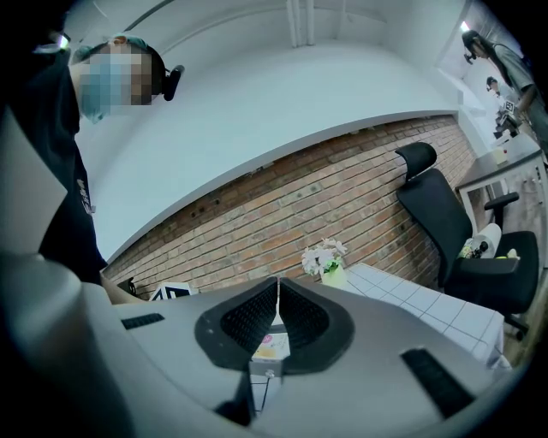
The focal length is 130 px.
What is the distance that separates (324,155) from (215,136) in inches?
24.74

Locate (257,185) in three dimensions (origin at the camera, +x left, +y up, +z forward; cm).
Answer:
(10.3, 17.5, 71.3)

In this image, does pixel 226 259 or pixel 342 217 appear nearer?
pixel 342 217

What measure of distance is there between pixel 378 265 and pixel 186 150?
50.09 inches

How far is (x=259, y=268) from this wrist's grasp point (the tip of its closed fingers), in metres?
0.59

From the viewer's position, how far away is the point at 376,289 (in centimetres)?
31.4

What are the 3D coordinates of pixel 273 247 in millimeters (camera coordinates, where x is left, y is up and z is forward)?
(10, -161, 651)

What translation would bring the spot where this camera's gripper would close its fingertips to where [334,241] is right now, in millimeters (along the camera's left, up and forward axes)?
(-268, -60, 434)

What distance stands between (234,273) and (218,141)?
2.396ft

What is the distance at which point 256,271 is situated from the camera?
64.5cm

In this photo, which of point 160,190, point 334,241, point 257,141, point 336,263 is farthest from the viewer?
point 160,190

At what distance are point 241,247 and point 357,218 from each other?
2.068ft

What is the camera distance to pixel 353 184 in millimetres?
633

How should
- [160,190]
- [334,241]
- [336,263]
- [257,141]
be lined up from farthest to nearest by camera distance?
[160,190]
[257,141]
[334,241]
[336,263]

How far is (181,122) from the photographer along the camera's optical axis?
68.0 cm

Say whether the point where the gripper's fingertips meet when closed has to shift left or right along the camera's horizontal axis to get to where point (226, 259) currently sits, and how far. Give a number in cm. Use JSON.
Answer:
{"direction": "left", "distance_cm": 26.8}

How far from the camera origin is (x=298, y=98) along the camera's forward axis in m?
0.60

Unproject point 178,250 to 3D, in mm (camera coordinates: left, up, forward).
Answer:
(656, -230, 742)

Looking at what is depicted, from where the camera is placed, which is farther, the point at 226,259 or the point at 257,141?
the point at 226,259

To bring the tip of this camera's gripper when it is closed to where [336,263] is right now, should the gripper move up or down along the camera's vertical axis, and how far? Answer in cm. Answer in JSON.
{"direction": "down", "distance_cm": 13.0}

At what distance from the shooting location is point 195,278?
0.69 m

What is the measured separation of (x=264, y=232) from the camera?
670mm

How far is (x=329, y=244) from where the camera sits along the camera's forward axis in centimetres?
53.6

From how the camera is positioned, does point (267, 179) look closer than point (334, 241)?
No

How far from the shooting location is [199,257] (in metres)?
0.71

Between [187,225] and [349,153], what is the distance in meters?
1.10

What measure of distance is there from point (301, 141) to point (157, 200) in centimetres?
92.0
